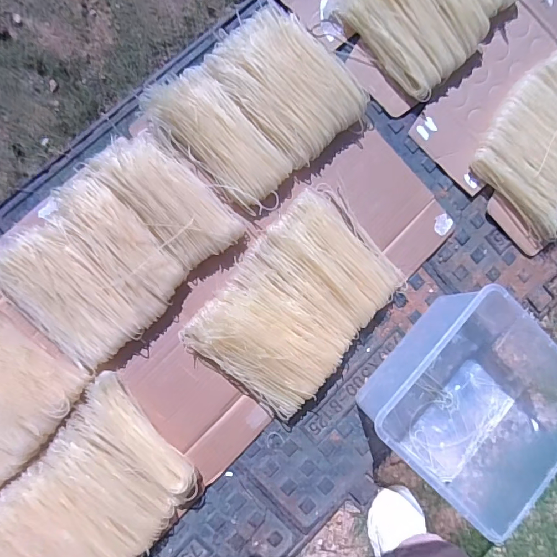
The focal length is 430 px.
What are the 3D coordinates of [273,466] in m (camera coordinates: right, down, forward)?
(-0.009, 0.328, 0.743)

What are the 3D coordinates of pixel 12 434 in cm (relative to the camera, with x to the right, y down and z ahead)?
(-38.3, 22.4, 61.3)

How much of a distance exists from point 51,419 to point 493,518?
808 mm

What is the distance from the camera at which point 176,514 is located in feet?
2.29

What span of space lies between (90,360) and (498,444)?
75.9cm

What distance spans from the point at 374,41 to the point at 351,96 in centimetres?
12.4

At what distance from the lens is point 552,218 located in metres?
0.79

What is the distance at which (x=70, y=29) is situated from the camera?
0.73 metres

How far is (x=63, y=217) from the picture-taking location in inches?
25.59

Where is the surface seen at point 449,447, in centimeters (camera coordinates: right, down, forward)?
(31.8, 31.5, 79.4)

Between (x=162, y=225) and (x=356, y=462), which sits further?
(x=356, y=462)

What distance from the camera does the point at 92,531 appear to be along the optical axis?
0.65m

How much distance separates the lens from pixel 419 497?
797 millimetres

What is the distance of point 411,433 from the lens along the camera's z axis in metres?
0.78

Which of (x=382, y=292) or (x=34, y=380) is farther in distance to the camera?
(x=382, y=292)

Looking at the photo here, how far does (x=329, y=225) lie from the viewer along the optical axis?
0.72 metres

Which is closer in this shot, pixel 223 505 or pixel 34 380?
pixel 34 380

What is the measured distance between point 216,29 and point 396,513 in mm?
894

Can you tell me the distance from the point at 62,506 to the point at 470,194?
0.87 m

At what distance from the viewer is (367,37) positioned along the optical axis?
2.482 ft

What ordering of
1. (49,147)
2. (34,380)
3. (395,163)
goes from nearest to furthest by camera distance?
(34,380)
(49,147)
(395,163)

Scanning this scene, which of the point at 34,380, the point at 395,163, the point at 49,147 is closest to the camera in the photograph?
the point at 34,380

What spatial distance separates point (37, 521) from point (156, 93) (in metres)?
0.67
